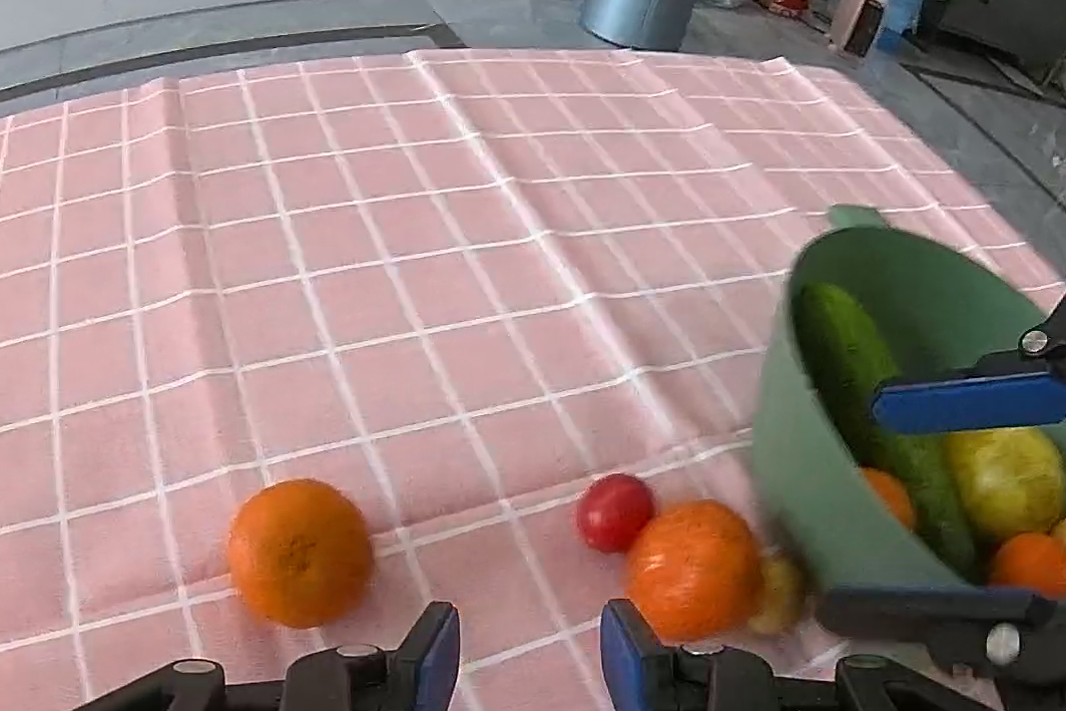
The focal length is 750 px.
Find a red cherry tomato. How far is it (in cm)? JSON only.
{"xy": [614, 510], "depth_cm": 25.1}
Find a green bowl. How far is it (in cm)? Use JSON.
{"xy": [942, 311], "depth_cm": 31.6}
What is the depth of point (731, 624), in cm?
22.6
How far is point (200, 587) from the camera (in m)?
0.22
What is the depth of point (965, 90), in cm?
205.6
